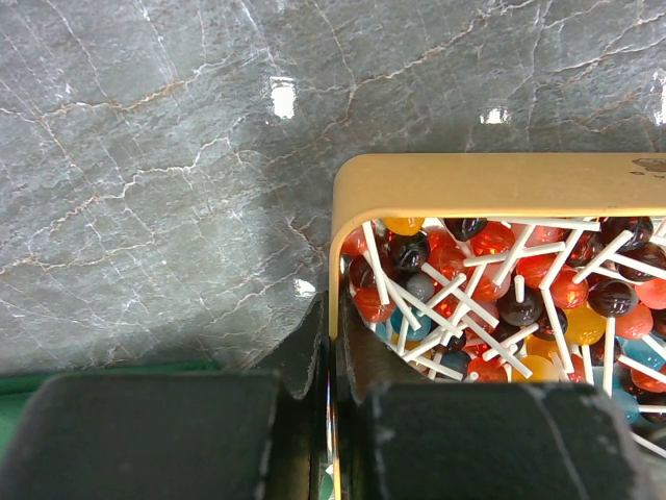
**Question:** Let me know the depth of the yellow tin at pixel (468, 172).
**Answer:** About 11.6 cm

**Question:** Which has the larger depth value, pixel (570, 470) or pixel (370, 126)?
**Answer:** Pixel (370, 126)

**Question:** What's the range from the camera to pixel (312, 265)?
**Answer:** About 15.1 cm

